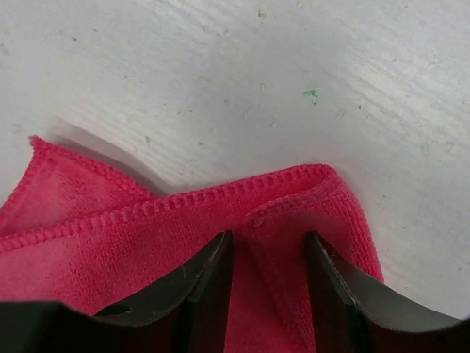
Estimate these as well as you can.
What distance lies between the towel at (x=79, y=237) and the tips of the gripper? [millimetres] 74 millimetres
